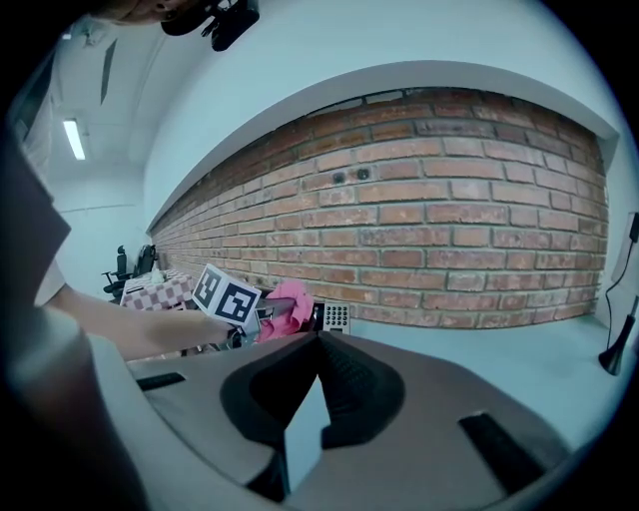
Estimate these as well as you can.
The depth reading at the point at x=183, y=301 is 999 mm.
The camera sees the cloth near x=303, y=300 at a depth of 334 mm.
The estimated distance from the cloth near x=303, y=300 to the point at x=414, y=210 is 351 mm.
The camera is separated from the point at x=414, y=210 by 331 mm.
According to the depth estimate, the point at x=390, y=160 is 332 mm from the camera.
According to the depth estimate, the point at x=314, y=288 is 509 mm from the camera.
